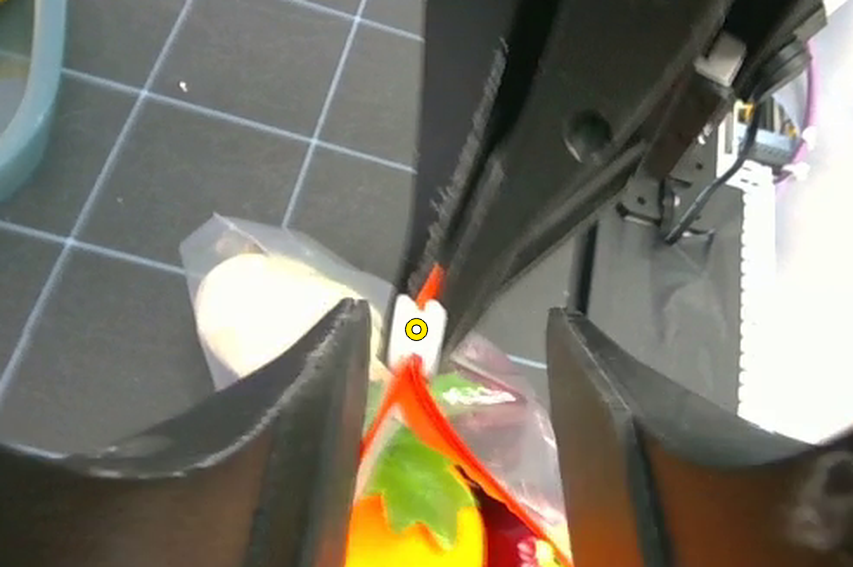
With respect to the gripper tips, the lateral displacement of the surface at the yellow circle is one centimetre left.
